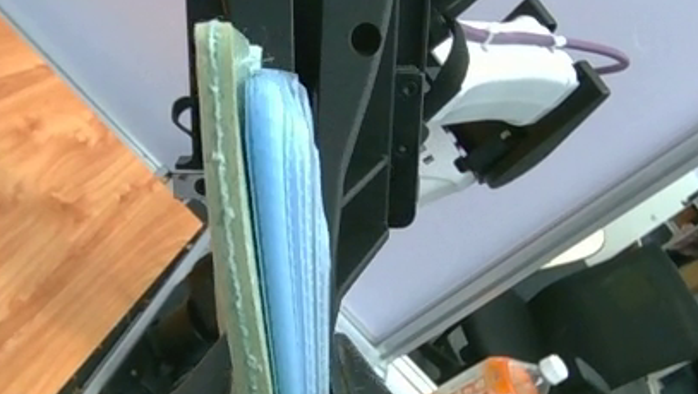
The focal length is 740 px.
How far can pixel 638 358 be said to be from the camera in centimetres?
251.1

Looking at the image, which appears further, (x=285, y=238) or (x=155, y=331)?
(x=155, y=331)

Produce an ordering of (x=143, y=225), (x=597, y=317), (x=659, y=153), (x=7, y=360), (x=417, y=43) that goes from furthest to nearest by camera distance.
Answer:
(x=597, y=317) → (x=659, y=153) → (x=143, y=225) → (x=7, y=360) → (x=417, y=43)

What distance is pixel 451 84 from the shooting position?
0.390m

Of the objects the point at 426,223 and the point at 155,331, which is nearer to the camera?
the point at 155,331

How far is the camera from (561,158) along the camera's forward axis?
34.49 inches

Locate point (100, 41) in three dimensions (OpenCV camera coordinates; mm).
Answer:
(-311, -193, 913)

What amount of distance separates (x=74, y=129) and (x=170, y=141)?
16.4 cm

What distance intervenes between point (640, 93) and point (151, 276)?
1.843 ft

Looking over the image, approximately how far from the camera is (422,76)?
0.229 metres

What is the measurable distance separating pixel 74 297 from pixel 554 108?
438mm

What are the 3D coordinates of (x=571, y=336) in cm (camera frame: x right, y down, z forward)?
(79.9, 50.8, 271.5)

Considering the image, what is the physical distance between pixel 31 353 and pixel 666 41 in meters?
0.697

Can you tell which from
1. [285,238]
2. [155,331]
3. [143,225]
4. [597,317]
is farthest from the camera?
[597,317]

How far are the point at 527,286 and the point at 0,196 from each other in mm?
2619

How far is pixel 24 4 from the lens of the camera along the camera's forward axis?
2.975ft

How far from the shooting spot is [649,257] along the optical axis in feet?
9.251

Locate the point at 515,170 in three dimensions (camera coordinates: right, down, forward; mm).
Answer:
(127, -20, 588)

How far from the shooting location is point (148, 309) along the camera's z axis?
0.714 m

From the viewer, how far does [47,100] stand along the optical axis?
0.795m

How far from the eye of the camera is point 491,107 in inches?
19.09

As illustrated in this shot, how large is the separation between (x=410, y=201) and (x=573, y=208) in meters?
0.699
